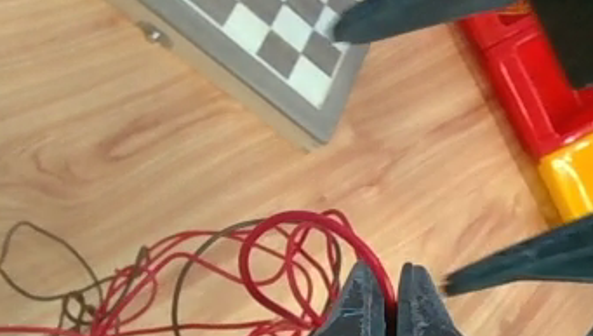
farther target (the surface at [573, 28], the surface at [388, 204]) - the surface at [388, 204]
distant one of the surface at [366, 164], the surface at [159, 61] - the surface at [366, 164]
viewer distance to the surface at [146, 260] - 492 millimeters
